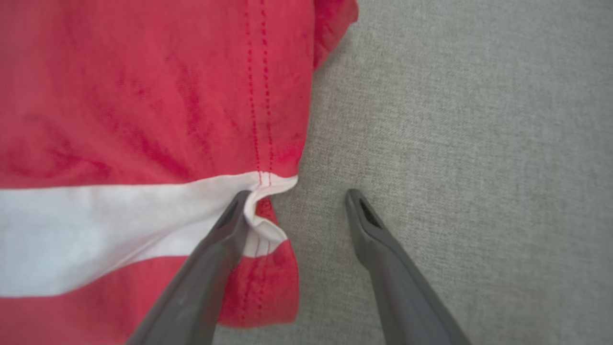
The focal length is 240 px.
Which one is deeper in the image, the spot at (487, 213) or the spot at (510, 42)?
Probably the spot at (510, 42).

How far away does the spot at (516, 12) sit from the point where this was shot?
The depth is 12.6cm.

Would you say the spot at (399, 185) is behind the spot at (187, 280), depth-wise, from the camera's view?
yes

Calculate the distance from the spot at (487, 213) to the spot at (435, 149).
approx 3.3cm

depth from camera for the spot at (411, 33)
It's 11.7cm away.

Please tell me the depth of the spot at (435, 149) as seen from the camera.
Approximately 9.9cm.

